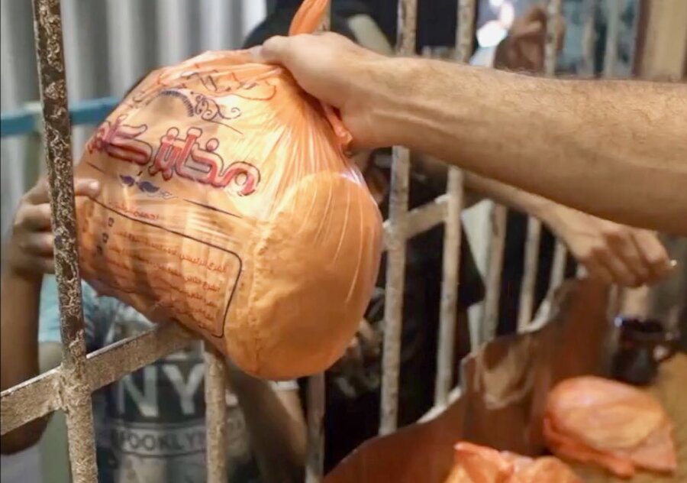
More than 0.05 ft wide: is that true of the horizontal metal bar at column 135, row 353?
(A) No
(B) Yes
(B) Yes
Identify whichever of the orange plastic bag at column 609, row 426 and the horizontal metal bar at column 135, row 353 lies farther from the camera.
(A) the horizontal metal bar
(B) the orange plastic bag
(B) the orange plastic bag
